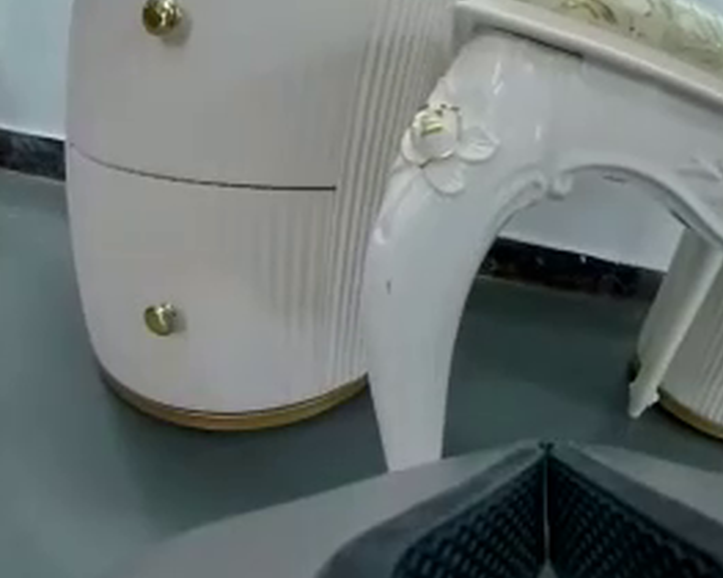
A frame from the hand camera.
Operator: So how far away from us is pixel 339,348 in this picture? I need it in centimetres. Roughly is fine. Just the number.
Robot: 42
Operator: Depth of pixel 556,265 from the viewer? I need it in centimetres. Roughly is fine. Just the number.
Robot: 80
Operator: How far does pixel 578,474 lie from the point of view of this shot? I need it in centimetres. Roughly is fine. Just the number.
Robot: 8
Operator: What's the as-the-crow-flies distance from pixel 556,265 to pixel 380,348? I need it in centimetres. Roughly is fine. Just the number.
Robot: 74
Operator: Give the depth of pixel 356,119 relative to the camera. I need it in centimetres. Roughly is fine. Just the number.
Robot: 31
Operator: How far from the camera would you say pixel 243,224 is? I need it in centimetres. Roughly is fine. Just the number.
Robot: 32
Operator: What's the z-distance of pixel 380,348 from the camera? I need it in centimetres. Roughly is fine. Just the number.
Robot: 18
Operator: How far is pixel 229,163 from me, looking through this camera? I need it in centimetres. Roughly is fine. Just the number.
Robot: 30
